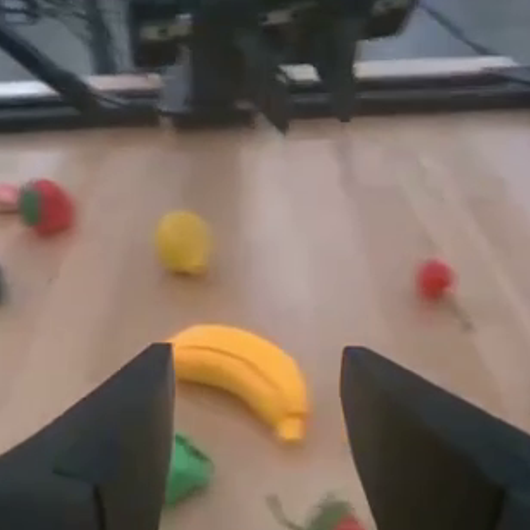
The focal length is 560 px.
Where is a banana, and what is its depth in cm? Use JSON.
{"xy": [245, 367], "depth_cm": 30.6}
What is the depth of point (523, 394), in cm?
31.2
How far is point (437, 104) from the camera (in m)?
0.637
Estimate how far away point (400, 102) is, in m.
0.637
